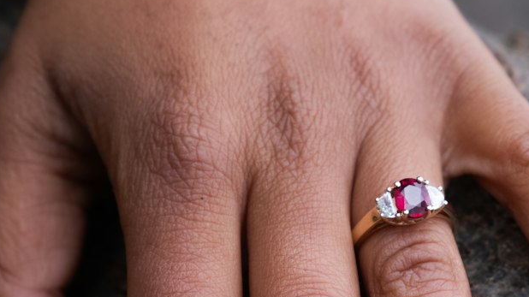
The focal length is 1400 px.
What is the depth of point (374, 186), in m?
0.261
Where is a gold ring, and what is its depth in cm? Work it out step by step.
Location: (402, 206)
Edges: (352, 228), (443, 189)
Span in the image = sqrt((443 - 352)**2 + (228 - 189)**2) = 99 px
Actual span ~ 1.8 cm
Distance from the camera = focal length * actual span / span in the image = 1400 * 1.8 / 99 = 25.5 cm
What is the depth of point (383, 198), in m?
0.255
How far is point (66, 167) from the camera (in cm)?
28.3
